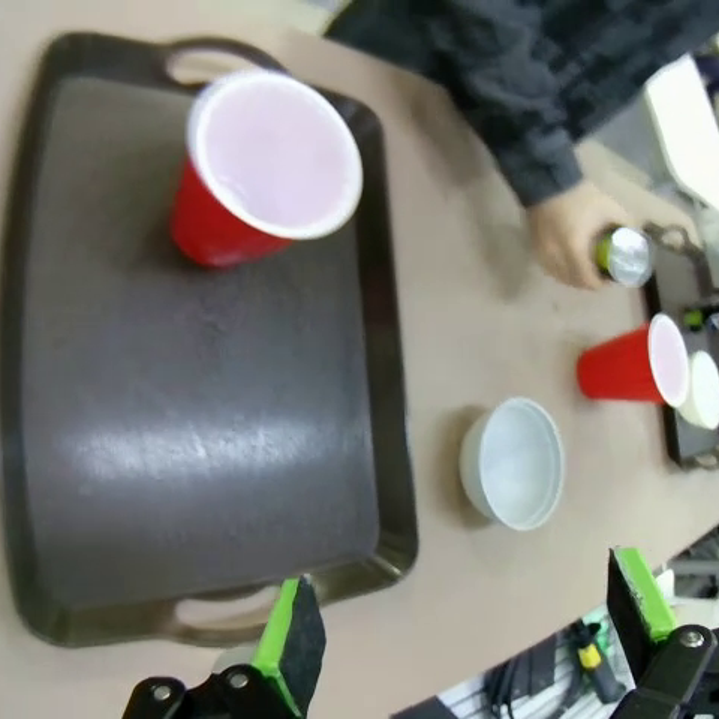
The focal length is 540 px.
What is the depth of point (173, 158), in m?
0.33
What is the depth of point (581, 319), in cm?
64.3
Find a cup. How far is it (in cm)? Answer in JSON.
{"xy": [640, 366], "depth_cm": 54.1}
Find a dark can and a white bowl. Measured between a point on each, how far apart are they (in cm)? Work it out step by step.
Dark can: at (623, 255), depth ≈ 45.6 cm
White bowl: at (511, 460), depth ≈ 50.0 cm
Difference across the image ≈ 21.0 cm
Depth difference = 50.0 - 45.6 = 4.4 cm
Total distance = sqrt(difference across the image^2 + depth difference^2) = sqrt(21.0^2 + 4.4^2) = 21.5 cm
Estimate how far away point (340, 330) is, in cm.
40.5
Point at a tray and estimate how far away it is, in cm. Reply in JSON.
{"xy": [204, 423], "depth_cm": 32.3}
